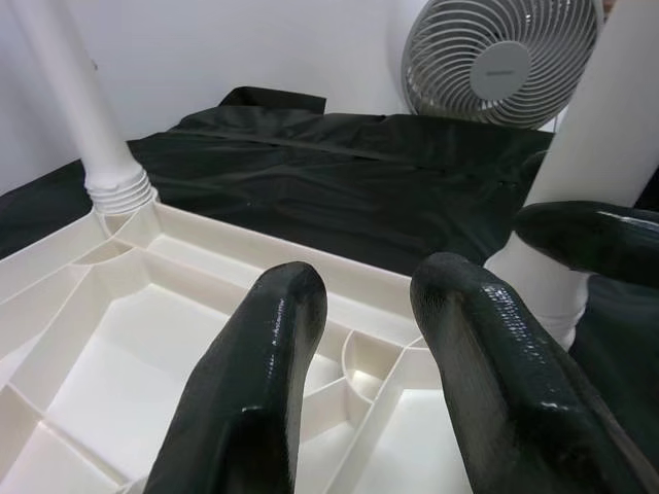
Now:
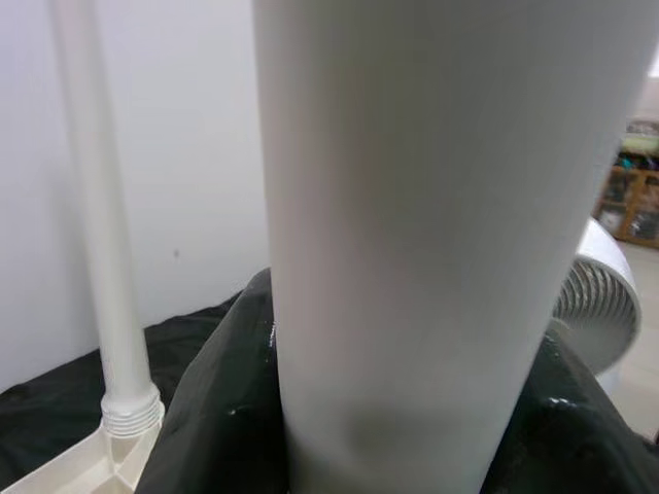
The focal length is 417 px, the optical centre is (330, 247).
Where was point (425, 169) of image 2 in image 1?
out of view
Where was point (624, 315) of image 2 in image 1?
[593, 26]
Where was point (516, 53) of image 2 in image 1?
out of view
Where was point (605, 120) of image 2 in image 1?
out of view
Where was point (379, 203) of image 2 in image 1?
out of view
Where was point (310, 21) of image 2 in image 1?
out of view
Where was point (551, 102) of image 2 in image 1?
out of view
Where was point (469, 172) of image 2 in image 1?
out of view
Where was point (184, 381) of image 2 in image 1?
on the gripper
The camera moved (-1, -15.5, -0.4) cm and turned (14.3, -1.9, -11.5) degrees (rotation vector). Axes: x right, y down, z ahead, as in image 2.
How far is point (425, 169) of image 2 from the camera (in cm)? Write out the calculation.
Match in image 1: out of view, so can't triangulate
Depth by eye ≈ 4.5 cm
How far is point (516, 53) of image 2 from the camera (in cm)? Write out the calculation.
Match in image 1: out of view, so can't triangulate
Depth by eye ≈ 4.0 cm
